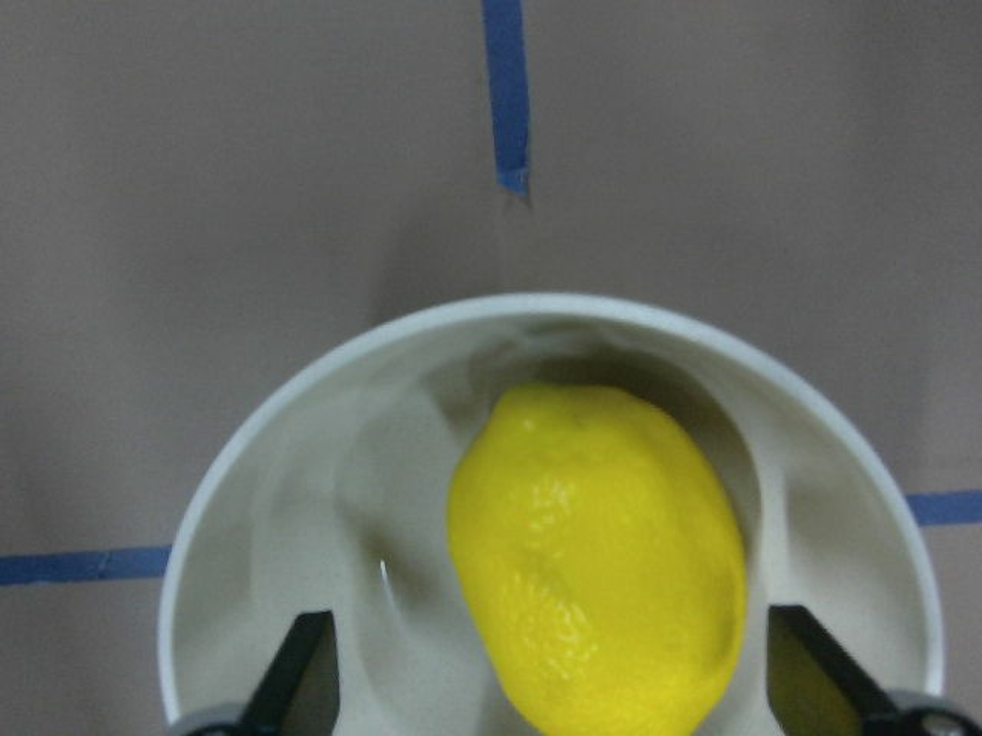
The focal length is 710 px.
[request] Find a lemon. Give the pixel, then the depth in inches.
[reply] (599, 560), 6 inches
